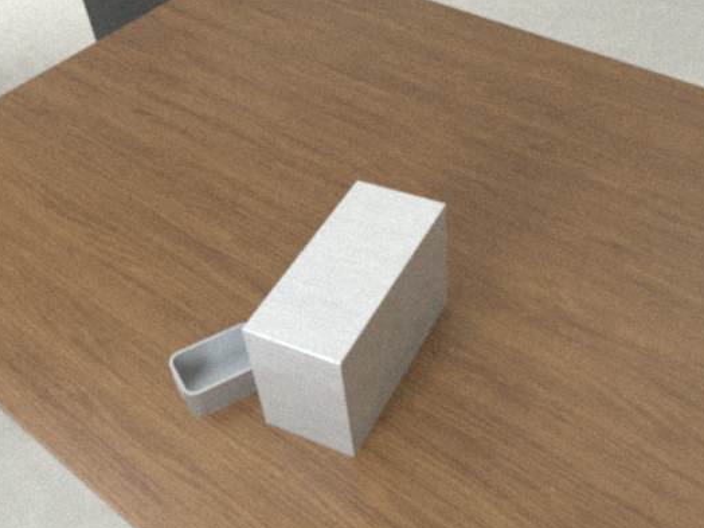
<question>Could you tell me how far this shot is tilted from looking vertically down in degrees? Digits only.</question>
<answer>46</answer>
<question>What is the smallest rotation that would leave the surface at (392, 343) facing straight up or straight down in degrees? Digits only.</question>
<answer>90</answer>
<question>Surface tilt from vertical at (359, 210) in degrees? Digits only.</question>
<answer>90</answer>
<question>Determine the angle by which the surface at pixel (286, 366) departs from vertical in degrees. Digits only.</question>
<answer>0</answer>
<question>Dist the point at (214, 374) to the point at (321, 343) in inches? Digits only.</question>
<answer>8.5</answer>
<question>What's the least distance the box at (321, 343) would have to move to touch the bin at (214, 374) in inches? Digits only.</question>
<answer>0.8</answer>
